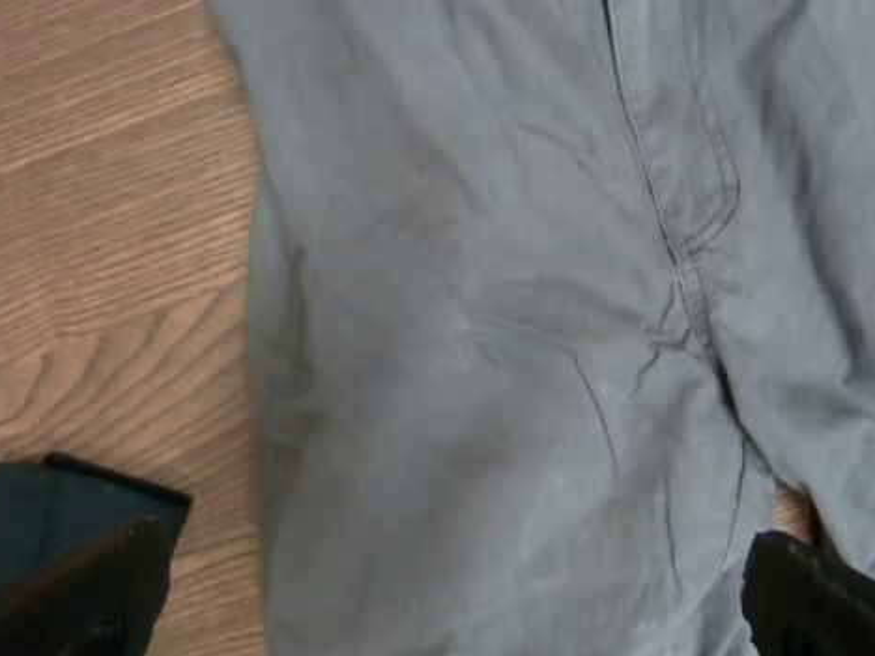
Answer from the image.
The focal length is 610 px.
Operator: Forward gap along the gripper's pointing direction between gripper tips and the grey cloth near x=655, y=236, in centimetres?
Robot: 23.7
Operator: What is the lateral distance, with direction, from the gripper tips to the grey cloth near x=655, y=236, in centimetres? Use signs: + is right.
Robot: 10.2
